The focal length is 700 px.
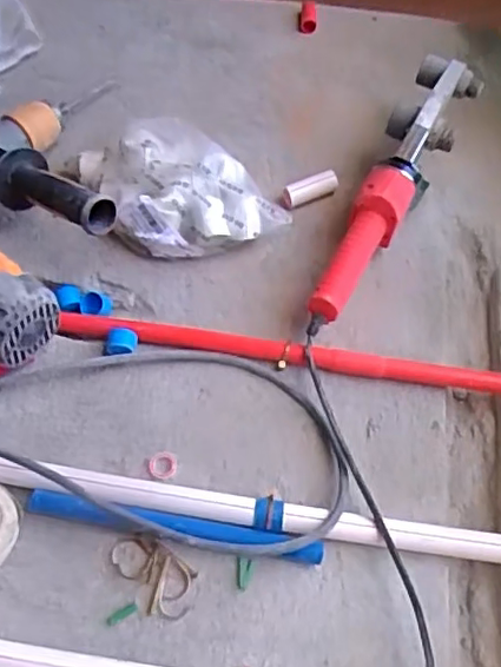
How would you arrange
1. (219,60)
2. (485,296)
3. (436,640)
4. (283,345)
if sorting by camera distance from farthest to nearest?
(219,60) > (485,296) > (283,345) > (436,640)

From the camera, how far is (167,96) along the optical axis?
85.2 centimetres

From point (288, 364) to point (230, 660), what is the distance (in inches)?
10.81

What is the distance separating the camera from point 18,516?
1.990ft

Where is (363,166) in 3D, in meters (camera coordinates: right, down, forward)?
(0.126, -0.186, 0.796)

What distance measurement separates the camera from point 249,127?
86.7cm

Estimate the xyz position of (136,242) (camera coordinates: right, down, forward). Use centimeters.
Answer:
(-12.1, -9.7, 74.2)

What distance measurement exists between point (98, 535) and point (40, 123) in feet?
1.448

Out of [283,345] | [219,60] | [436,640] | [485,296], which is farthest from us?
[219,60]

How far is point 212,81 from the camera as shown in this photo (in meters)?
0.870

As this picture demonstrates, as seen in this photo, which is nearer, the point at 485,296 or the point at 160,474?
the point at 160,474

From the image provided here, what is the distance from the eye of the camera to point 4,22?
83.2 centimetres

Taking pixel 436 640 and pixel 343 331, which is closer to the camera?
pixel 436 640

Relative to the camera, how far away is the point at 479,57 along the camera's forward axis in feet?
2.874

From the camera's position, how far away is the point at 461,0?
195 mm

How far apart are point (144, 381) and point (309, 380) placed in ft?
0.536

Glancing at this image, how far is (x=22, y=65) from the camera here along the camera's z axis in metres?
0.839

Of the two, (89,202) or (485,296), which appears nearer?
(89,202)

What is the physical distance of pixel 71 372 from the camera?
687 millimetres

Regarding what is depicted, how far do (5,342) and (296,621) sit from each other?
0.351 meters

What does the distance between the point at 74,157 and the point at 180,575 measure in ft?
1.508

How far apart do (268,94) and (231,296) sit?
0.982 ft

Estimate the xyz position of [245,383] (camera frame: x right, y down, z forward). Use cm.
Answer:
(-0.5, 5.0, 69.8)
